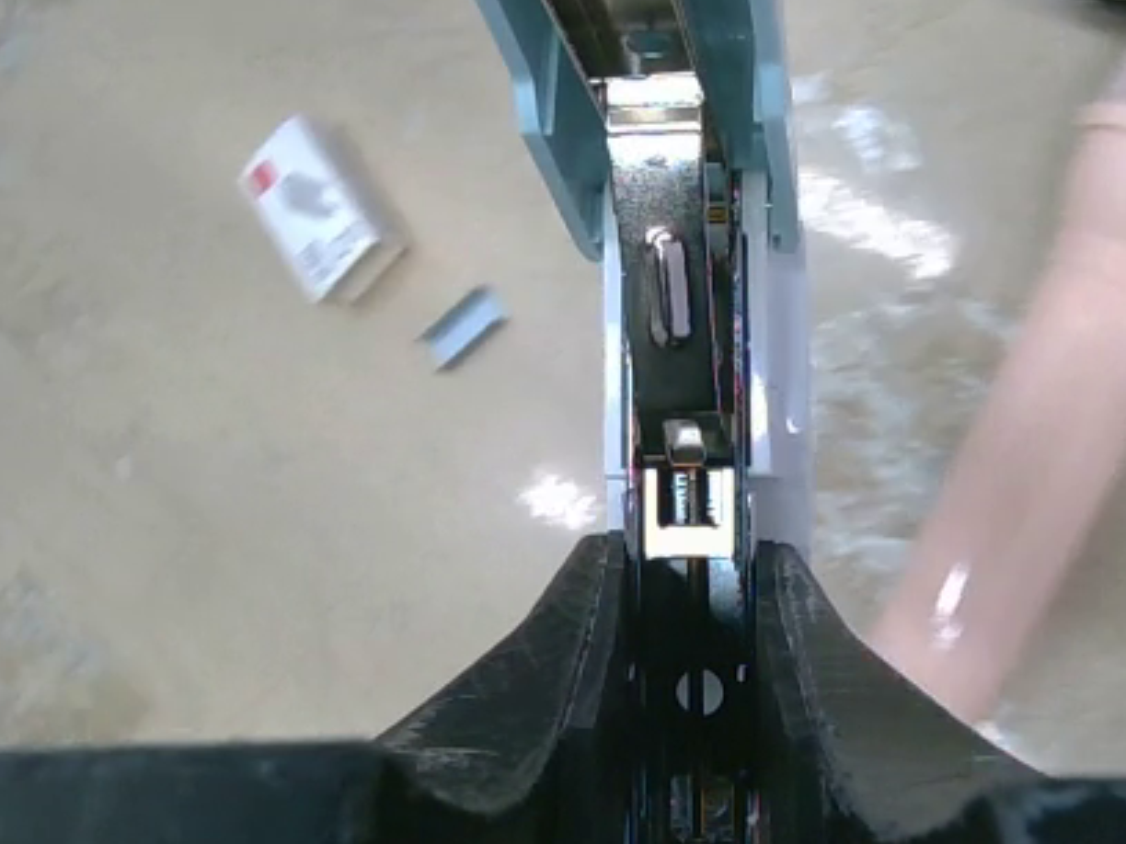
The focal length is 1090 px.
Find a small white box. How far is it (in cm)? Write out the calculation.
Location: (332, 238)
Opposite edges: (262, 150), (367, 285)
Size in the image = sqrt((367 - 262)**2 + (285 - 150)**2) = 171 px
Actual size ~ 5.5 cm
Distance from the camera = focal length * actual size / size in the image = 1090 * 5.5 / 171 = 35.1 cm
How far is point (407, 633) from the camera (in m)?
0.336
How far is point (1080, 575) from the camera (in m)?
0.263
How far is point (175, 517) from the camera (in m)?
0.374
